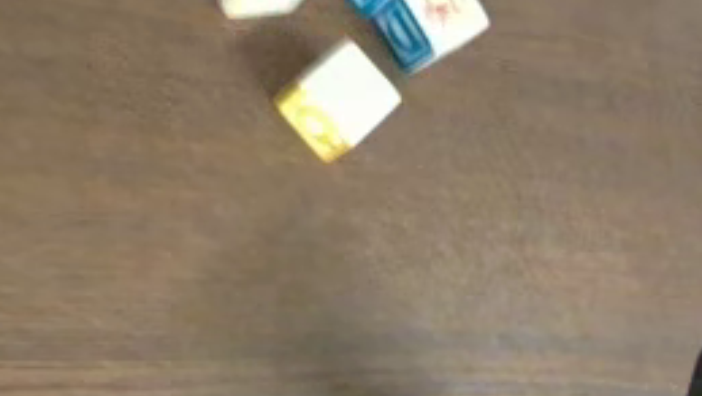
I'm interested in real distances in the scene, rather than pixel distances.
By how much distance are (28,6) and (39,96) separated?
1.46 inches

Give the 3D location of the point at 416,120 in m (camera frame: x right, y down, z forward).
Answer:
(0.027, -0.034, 0.385)

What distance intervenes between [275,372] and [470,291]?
0.091 metres

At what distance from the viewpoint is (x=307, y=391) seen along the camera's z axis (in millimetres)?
345

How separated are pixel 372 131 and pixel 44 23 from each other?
5.61 inches

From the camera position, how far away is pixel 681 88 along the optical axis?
1.459ft

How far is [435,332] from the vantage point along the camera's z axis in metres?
0.370

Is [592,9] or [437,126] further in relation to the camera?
[592,9]

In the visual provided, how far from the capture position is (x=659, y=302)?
41.5 cm

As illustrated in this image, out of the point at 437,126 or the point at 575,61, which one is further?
the point at 575,61

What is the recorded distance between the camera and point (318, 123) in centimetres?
34.5

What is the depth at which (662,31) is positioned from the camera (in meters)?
0.448

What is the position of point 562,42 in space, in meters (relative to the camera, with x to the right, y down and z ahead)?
(0.099, -0.075, 0.424)

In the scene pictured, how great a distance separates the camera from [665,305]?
0.415m

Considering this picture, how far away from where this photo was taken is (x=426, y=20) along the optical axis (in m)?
0.360

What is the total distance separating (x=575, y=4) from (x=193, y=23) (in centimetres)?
19.1

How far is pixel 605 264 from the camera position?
408mm

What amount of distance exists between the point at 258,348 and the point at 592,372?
14.7 centimetres

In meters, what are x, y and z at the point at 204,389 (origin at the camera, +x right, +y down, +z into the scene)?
(-0.055, 0.069, 0.330)

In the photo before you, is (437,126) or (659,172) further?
(659,172)

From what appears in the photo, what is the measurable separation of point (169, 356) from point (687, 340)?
0.761 ft
